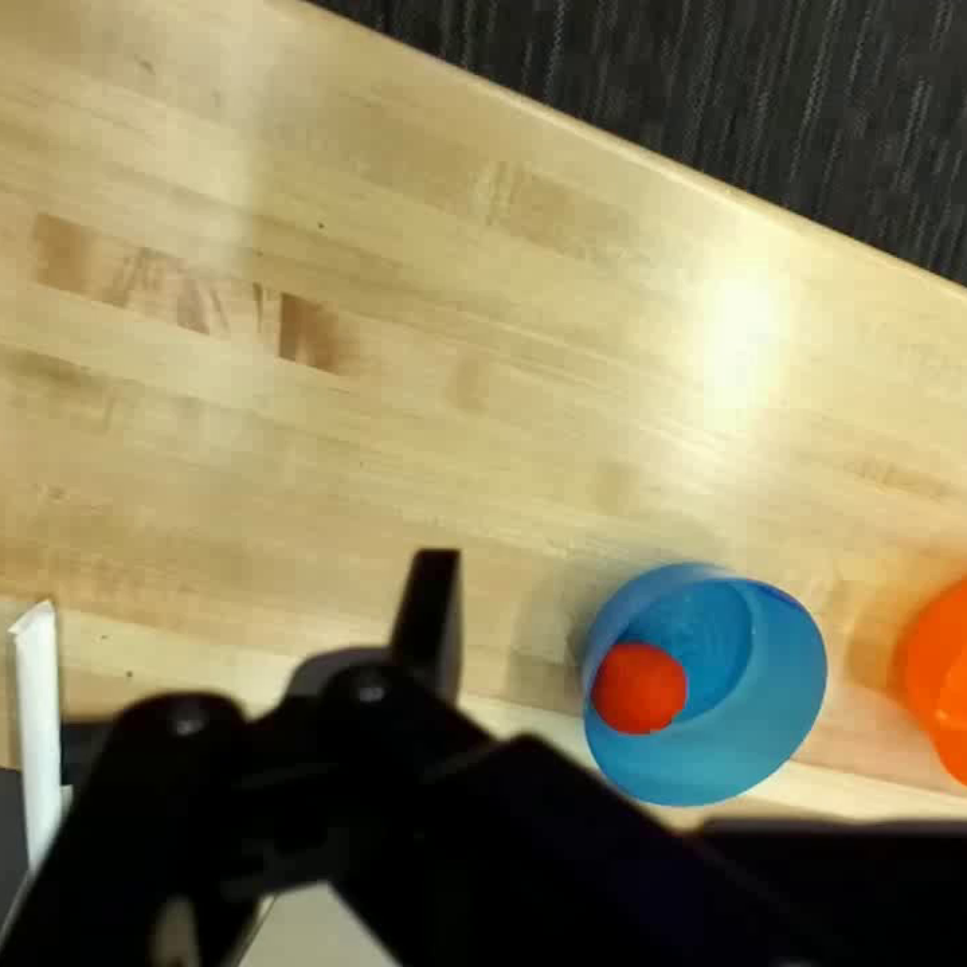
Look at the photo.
- What's the length of the vector from the red ball at (x=639, y=686) to the blue bowl at (x=755, y=724)? Use cm.
- 8.5 cm
- Does the red ball fit in 2 cm of space side to side?
- Nope
- Report the depth value at the red ball. Use cm.
- 44.7 cm
- What's the camera depth reading for the blue bowl? Use cm.
- 49.7 cm
